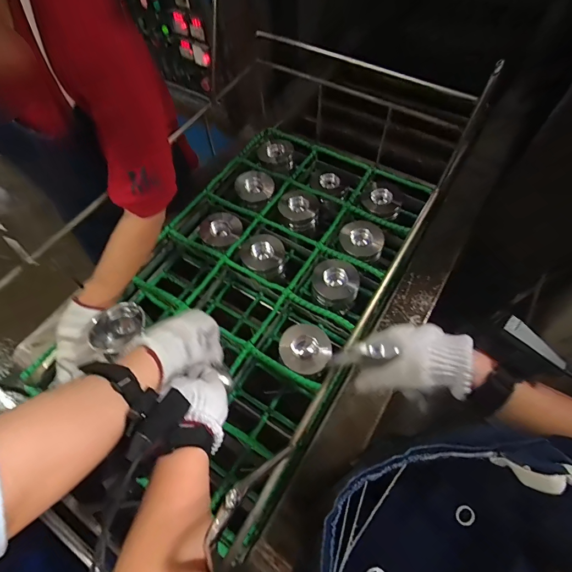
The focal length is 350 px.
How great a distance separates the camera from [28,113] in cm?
52.1

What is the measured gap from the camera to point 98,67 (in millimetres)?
503

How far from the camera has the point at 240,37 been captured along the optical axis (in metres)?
0.930

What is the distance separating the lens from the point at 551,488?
215mm

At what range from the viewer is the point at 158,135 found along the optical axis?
592 mm

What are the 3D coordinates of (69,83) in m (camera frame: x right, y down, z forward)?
(-0.300, -0.280, 0.487)

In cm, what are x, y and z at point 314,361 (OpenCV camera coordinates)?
(5.2, 13.7, 64.2)

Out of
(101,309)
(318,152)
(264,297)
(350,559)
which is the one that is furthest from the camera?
(318,152)

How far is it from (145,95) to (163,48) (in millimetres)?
740

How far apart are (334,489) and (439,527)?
377 mm

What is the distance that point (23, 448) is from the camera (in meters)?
0.256

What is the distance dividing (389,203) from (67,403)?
0.770 metres

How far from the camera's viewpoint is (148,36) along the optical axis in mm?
1097

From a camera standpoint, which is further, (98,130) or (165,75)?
(165,75)

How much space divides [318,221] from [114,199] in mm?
442

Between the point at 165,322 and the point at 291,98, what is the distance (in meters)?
0.889

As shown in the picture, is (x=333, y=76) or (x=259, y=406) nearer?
(x=259, y=406)

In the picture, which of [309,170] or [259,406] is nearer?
[259,406]

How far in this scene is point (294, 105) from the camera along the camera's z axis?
1089 millimetres

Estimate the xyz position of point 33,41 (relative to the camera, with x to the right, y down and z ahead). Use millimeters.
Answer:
(-320, -309, 446)

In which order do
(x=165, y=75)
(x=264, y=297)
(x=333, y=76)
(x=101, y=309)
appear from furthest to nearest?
(x=165, y=75), (x=333, y=76), (x=264, y=297), (x=101, y=309)

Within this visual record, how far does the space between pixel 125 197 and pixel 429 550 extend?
0.605m

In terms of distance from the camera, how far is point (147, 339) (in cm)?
40.9
